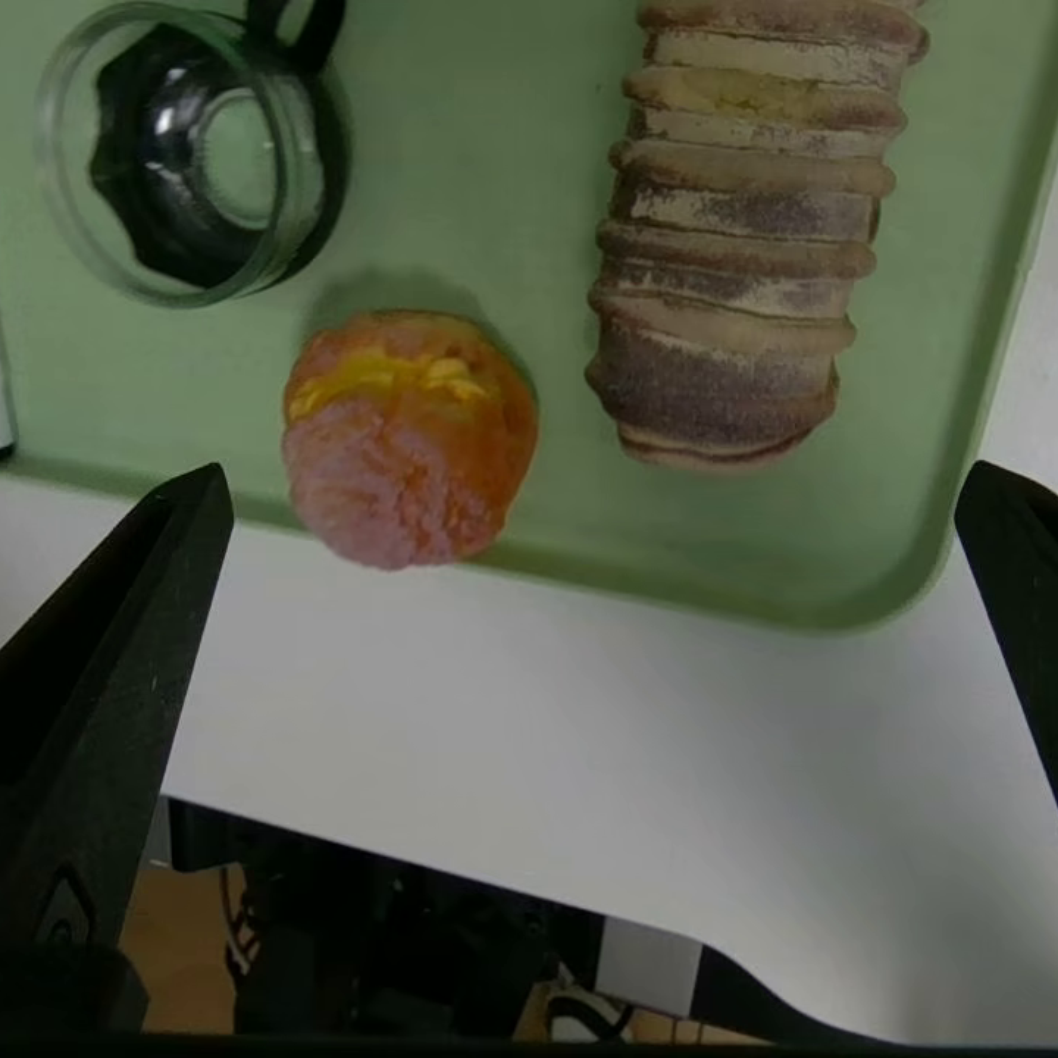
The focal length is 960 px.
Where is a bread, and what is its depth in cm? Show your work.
Position in the image: (739, 225)
Opposite edges: (613, 196), (870, 249)
Size in pixels = √((870 − 613)² + (249 − 196)²) = 262 px
Physical size ≈ 6.3 cm
Distance = focal length × physical size ÷ size in pixels = 960 × 6.3 ÷ 262 = 23.1 cm
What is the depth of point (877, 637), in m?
0.298
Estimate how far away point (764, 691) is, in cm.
31.3
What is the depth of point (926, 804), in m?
0.312
